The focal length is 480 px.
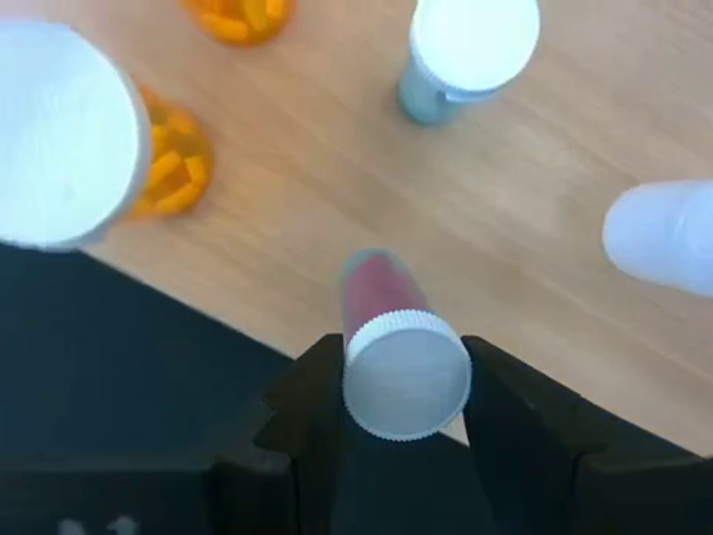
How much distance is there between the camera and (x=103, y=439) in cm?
21.5

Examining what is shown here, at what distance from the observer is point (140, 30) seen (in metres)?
0.154

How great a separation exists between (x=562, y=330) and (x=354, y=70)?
115mm

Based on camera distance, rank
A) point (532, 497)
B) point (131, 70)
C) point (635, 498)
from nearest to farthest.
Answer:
point (635, 498) < point (532, 497) < point (131, 70)

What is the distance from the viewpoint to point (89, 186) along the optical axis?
96 millimetres

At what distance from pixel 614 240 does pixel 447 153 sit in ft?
0.204

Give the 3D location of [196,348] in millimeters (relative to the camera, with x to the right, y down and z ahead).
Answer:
(-67, 34, 203)

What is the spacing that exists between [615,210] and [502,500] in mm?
118

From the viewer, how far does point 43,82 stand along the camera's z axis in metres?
0.093

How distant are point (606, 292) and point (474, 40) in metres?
0.110

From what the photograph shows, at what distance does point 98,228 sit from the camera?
0.099 metres

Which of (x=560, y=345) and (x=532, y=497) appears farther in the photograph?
(x=560, y=345)

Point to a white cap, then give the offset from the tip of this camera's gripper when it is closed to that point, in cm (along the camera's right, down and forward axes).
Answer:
(403, 373), offset (-0.2, 0.0, -1.7)

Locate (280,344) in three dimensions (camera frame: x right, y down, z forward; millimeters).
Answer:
(-27, 27, 170)

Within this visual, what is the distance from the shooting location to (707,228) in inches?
4.71

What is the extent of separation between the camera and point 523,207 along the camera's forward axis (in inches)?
6.47

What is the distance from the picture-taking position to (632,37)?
0.515ft

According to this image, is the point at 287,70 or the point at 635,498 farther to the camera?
the point at 287,70
